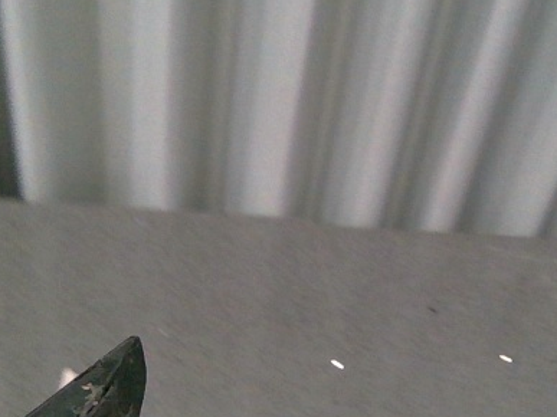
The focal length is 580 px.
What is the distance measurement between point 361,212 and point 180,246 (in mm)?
226

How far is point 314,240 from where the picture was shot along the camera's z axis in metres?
0.648

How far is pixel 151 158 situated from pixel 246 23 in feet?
0.598

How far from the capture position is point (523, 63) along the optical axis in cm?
64.0

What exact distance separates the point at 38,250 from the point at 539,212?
58.9 cm

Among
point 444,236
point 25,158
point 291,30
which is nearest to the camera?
point 291,30

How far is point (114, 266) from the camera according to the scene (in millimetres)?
562

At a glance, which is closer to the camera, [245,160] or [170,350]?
[170,350]

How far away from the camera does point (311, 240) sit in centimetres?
64.8

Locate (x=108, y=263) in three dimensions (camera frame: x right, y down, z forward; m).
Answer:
(-0.163, 0.054, 0.564)

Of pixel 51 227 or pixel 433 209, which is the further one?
pixel 433 209

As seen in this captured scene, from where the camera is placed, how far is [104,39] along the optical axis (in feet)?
2.021

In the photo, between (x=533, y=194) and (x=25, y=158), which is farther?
(x=533, y=194)

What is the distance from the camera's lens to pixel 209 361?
472 millimetres

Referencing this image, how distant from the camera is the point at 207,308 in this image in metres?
0.527

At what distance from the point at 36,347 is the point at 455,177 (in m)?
0.493

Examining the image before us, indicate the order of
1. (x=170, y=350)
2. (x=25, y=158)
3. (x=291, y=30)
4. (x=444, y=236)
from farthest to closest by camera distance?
(x=444, y=236) > (x=25, y=158) > (x=291, y=30) > (x=170, y=350)

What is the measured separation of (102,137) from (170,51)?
153 mm

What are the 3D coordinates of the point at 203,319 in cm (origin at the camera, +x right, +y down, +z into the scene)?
(-6.6, 9.9, 51.4)

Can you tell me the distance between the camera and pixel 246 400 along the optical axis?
441mm

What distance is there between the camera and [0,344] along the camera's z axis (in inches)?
18.08

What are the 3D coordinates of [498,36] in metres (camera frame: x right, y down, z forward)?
(0.235, -0.183, 0.597)

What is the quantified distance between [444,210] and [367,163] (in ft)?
0.443
